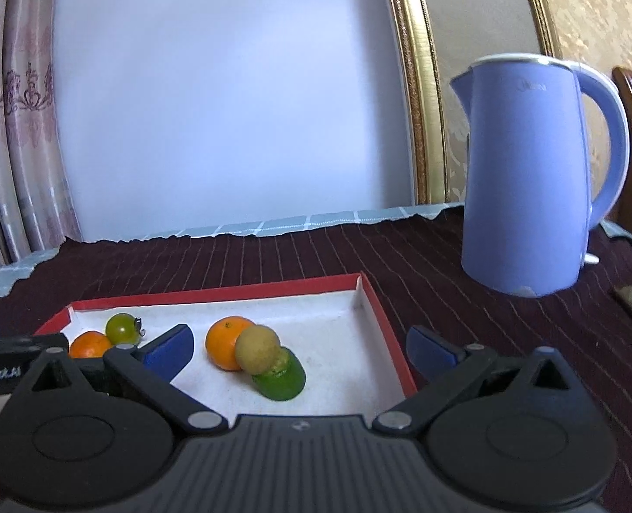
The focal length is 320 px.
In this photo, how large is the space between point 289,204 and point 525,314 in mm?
712

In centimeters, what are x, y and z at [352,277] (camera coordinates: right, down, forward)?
(3.2, 1.8, 28.3)

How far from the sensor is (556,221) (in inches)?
9.54

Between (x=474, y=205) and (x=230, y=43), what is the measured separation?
2.555ft

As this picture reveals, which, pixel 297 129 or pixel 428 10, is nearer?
pixel 428 10

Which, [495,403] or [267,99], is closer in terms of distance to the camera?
[495,403]

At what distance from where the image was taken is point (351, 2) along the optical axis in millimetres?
635

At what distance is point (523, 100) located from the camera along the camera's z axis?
0.729ft

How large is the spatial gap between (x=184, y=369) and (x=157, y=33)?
0.99 meters

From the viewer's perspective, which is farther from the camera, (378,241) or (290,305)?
(378,241)

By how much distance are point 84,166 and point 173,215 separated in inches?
17.43

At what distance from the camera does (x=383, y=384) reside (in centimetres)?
19.8

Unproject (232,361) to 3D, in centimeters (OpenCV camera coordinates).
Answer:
(-5.8, 7.4, 21.4)

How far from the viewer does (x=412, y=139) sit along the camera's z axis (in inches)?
25.72

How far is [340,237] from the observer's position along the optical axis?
1.573 ft

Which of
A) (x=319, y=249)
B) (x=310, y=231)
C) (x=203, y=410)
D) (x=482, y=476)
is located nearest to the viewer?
(x=482, y=476)

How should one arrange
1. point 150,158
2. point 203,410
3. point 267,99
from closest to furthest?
1. point 203,410
2. point 267,99
3. point 150,158

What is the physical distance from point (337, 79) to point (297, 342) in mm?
696

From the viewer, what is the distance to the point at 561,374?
65mm

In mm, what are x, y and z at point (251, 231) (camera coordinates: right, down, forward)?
(-115, -45, 572)

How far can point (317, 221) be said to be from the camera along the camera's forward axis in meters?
0.59

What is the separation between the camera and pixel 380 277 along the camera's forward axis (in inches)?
13.81

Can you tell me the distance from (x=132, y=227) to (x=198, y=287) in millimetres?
793
